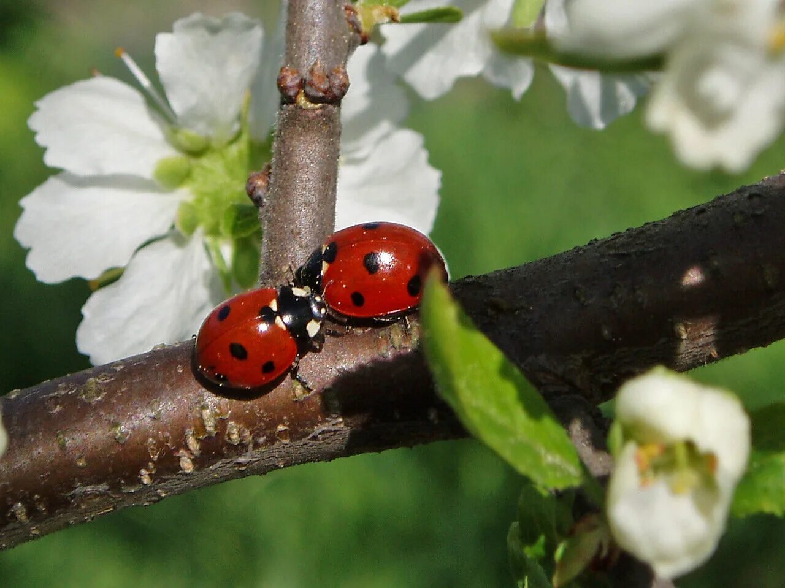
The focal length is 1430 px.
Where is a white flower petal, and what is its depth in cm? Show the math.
Pixel: (89, 223)
Endpoints: (19, 241), (181, 199)
Span in pixels = √((181 − 19)² + (241 − 199)²) = 167 px
Physical span ≈ 1.0 cm
Depth = focal length × physical span / span in pixels = 1430 × 1.0 / 167 = 8.6 cm
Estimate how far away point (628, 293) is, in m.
0.07
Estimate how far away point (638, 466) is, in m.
0.06
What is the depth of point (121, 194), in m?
0.09
